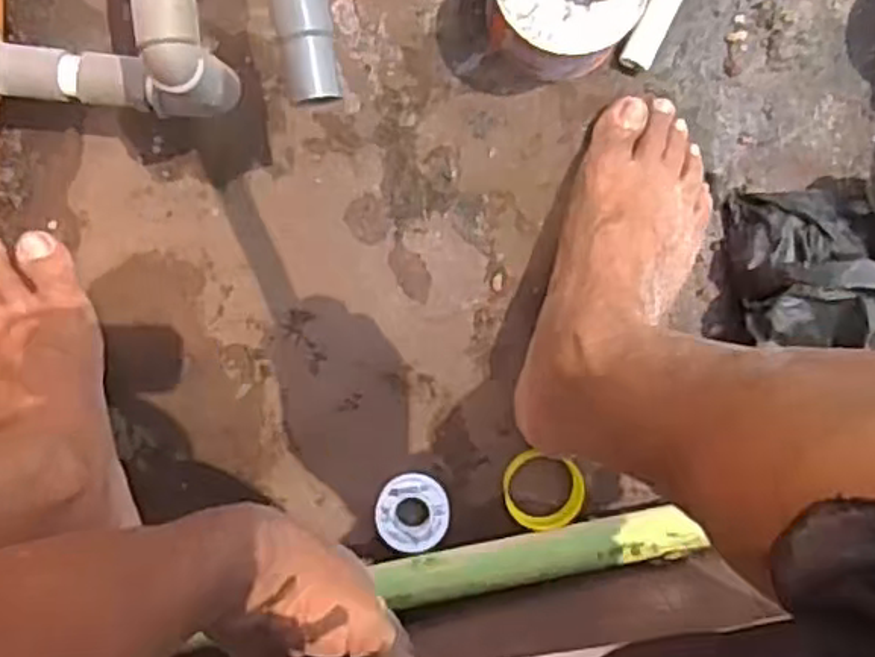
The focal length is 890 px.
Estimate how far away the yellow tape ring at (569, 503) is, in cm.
64.6
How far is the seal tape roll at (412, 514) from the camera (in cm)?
64.8
